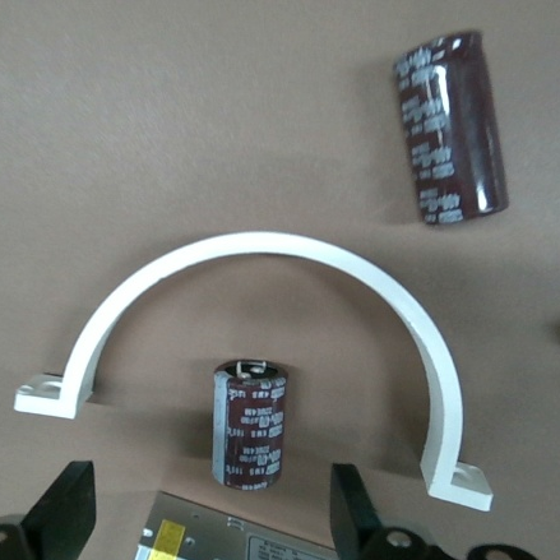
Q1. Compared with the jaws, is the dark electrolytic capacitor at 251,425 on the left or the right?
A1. right

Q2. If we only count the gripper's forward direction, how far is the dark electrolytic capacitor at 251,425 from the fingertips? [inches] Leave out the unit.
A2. 1.2

